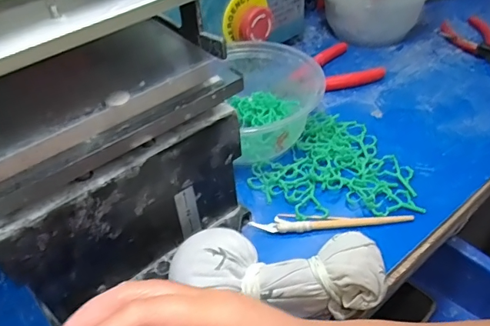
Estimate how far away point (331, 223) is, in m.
0.34
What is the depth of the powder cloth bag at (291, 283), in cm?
28.6
